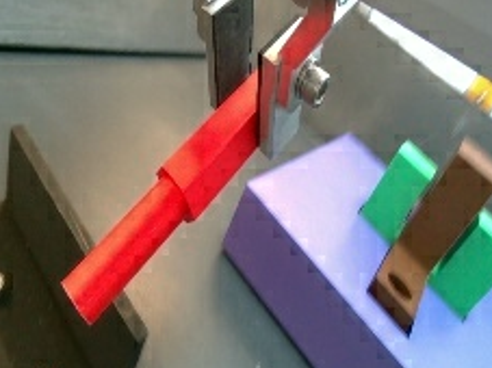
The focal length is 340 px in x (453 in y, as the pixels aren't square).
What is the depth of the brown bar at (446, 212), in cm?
23.1
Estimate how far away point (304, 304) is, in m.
0.235
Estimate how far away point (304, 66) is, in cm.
11.3
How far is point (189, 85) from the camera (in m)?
0.437
